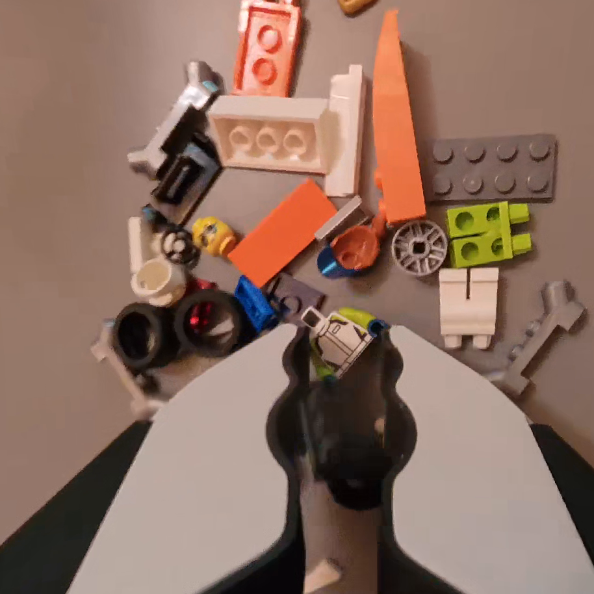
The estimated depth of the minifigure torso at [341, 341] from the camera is 0.14 m.
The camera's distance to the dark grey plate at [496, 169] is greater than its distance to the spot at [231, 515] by 0.07 m.
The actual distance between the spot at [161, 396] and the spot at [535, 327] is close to 0.12 m.
